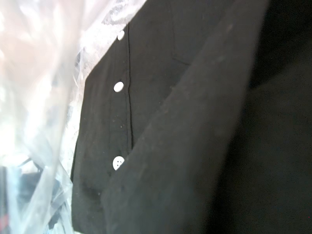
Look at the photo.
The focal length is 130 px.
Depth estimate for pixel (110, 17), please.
~11.6 inches.
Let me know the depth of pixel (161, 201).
~3.2 inches.
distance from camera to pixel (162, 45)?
~6.0 inches.
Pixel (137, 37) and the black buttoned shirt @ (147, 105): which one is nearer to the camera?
The black buttoned shirt @ (147, 105).
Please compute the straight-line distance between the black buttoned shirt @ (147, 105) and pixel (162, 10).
~4.8 inches.
